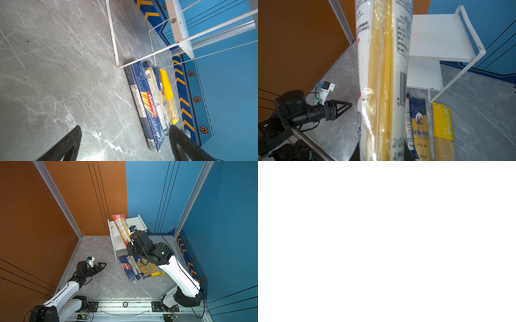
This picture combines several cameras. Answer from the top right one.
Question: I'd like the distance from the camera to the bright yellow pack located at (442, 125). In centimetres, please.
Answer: 41.9

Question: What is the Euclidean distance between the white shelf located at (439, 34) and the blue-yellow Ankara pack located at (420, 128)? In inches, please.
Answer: 14.8

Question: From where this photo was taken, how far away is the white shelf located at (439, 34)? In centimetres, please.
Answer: 27.5

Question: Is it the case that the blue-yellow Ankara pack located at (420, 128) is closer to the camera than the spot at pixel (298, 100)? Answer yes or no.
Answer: No.

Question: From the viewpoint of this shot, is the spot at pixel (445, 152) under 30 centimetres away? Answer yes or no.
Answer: No.

